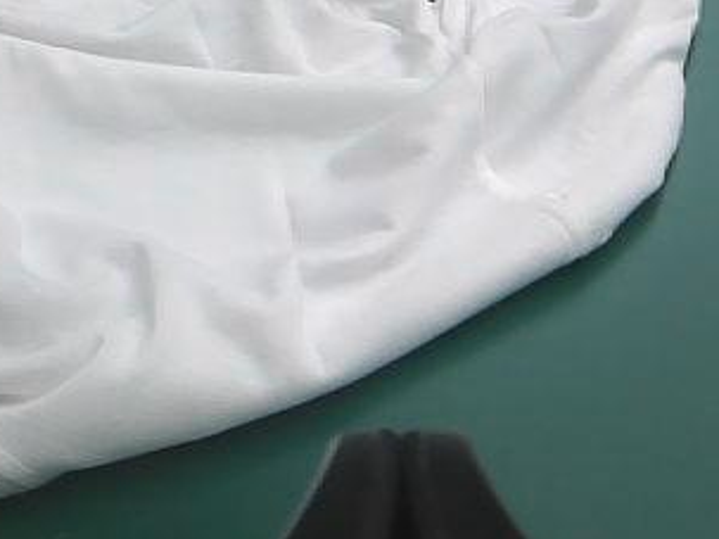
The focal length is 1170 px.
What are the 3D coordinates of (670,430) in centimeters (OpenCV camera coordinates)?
(9.2, 4.7, 34.8)

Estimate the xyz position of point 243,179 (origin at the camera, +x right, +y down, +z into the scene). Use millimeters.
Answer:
(-43, -34, 435)

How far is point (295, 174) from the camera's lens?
0.437 metres

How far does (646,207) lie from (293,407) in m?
0.157

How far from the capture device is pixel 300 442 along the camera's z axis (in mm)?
348

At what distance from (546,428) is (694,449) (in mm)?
42

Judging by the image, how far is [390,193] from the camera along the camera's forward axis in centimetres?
42.6

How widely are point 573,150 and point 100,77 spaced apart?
7.17 inches

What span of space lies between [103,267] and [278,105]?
11.0 centimetres

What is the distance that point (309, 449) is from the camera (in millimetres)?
347

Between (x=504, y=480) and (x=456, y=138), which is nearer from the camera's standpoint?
(x=504, y=480)

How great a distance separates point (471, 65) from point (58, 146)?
0.166 meters

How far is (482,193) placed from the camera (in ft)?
1.384

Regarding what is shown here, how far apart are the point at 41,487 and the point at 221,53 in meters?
0.224

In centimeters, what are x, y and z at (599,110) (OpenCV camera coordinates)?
(9.6, -6.3, 46.3)

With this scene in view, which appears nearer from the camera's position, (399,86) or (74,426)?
(74,426)

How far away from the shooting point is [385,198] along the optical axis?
0.424 meters

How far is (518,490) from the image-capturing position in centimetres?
33.3

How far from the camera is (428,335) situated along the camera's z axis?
0.369 m

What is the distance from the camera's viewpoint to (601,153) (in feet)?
1.441
